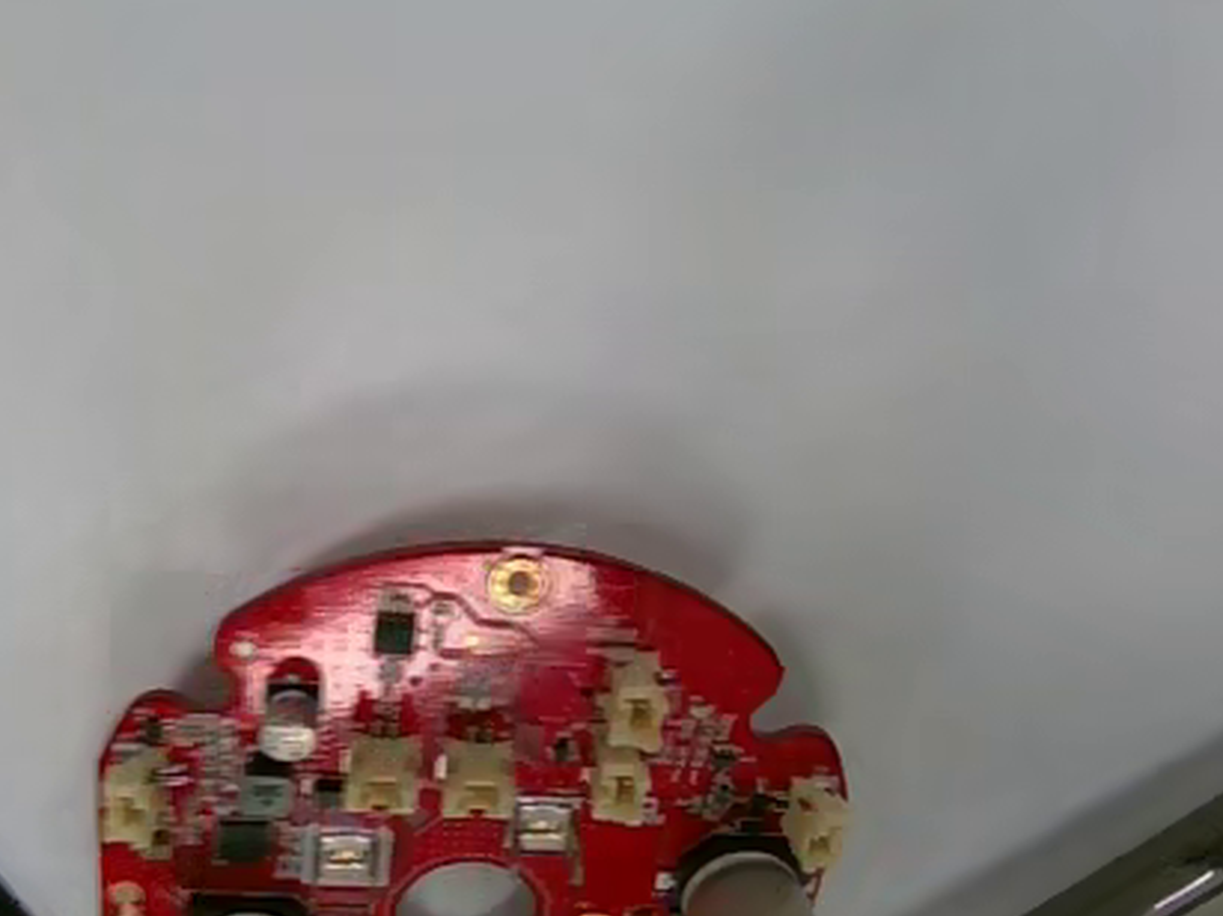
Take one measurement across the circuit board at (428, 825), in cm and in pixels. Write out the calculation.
True size ~ 8.8 cm
Edge pixels: (103, 835), (843, 813)
Size in the image = sqrt((843 - 103)**2 + (835 - 813)**2) = 740 px
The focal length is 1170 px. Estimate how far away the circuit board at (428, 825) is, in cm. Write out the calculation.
Depth = focal length * true size / size in the image = 1170 * 8.8 / 740 = 13.9 cm
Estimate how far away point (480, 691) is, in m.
0.134
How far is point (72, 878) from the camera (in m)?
0.148
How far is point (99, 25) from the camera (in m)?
0.125
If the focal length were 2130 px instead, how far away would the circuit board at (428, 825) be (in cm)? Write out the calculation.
Depth = focal length * true size / size in the image = 2130 * 8.8 / 740 = 25.3 cm
